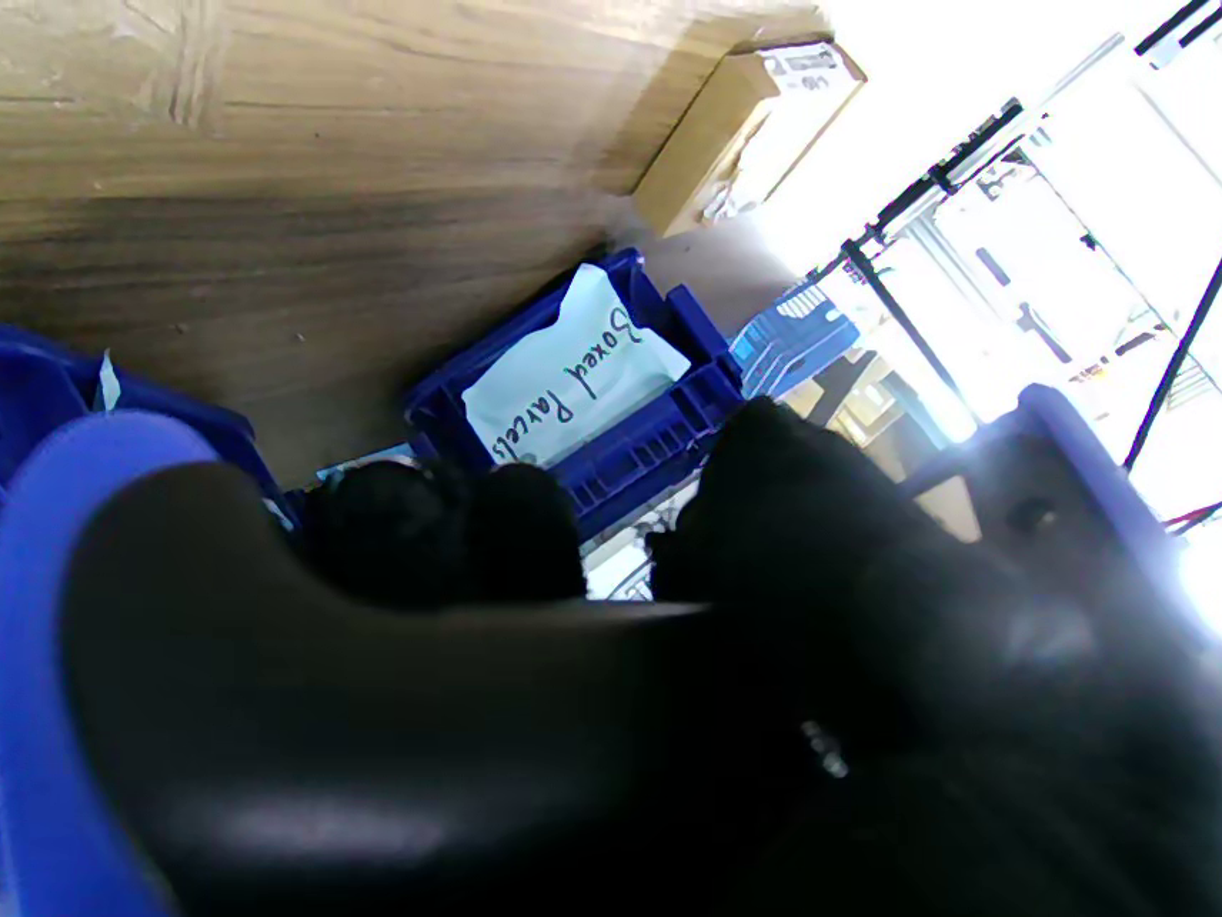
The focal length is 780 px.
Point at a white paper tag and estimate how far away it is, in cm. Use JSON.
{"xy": [590, 366], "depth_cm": 50.9}
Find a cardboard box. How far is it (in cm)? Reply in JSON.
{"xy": [774, 97], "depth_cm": 40.2}
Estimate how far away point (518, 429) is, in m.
0.51
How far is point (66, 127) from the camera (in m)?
0.22
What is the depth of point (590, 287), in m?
0.50
